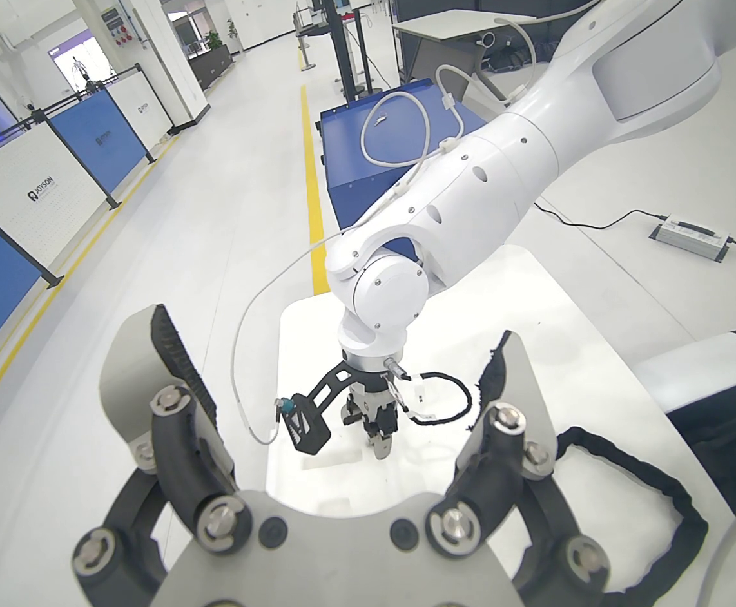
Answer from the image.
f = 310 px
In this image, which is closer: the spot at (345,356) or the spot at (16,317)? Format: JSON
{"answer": "spot at (345,356)"}
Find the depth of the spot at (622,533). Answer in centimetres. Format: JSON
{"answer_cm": 35.6}
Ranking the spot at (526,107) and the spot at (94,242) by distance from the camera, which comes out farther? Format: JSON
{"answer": "spot at (94,242)"}
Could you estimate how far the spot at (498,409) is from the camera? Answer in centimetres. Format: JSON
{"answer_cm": 9.0}
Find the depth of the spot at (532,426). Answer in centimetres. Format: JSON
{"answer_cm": 9.1}
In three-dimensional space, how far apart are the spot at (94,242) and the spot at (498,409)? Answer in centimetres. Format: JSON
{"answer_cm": 399.7}
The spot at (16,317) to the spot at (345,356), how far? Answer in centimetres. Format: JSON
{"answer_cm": 343.8}
